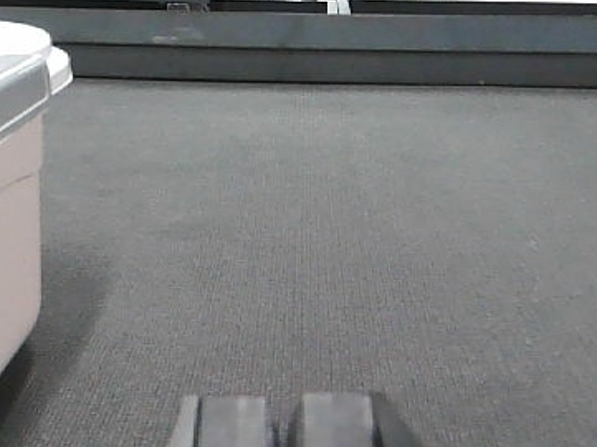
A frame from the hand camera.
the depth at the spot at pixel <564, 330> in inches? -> 17.9 inches
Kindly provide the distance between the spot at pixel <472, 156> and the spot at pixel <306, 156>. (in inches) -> 5.7 inches
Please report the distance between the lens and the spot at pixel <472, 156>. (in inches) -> 28.7 inches
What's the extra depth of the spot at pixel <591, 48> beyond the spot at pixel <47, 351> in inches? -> 21.0 inches
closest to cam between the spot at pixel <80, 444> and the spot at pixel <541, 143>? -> the spot at pixel <80, 444>
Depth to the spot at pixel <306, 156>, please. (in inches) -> 29.0 inches
